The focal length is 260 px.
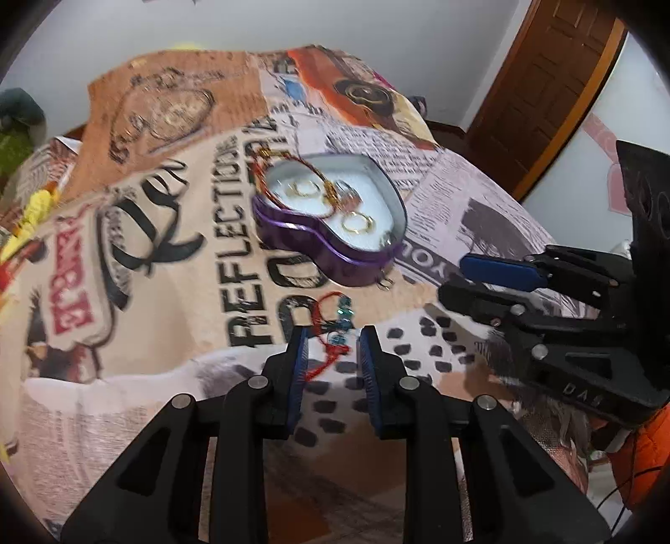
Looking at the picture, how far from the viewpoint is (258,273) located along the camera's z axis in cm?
14.4

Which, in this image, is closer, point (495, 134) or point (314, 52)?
point (314, 52)

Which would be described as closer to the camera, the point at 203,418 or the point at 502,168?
the point at 203,418

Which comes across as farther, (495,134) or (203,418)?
(495,134)

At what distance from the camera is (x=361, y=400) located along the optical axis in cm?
10.9

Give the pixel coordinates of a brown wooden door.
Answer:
[545,84]

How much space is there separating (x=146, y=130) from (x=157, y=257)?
355mm

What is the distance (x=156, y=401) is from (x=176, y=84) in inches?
21.14

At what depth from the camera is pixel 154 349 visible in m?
0.112

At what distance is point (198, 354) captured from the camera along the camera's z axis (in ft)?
0.348

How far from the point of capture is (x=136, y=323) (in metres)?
0.121

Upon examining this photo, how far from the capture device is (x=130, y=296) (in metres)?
0.131

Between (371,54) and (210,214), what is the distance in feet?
5.115

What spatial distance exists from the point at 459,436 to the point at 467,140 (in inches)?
91.21

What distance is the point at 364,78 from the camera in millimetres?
532

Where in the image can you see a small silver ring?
(385,286)

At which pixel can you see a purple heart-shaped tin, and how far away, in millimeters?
(323, 251), 150 millimeters

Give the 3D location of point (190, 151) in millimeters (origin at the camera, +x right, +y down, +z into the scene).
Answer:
(-165, -134, 235)

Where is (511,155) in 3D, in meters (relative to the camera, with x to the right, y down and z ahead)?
(1.294, -0.845, 1.440)

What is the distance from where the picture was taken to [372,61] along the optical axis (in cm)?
114.5
